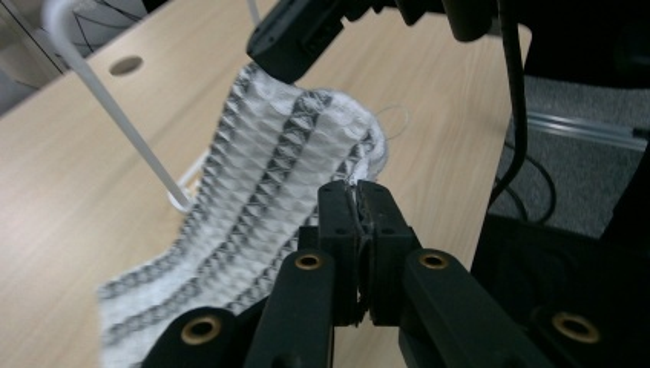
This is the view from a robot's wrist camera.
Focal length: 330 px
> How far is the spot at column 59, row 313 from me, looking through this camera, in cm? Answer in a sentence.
The camera is 26.4 cm from the spot at column 59, row 313.
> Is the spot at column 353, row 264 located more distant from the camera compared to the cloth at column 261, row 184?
no
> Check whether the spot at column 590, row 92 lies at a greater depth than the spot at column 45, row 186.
yes
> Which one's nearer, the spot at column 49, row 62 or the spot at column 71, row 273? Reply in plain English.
The spot at column 71, row 273, by the look of it.
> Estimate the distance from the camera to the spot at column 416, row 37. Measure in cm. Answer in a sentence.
I'd estimate 44.4 cm.
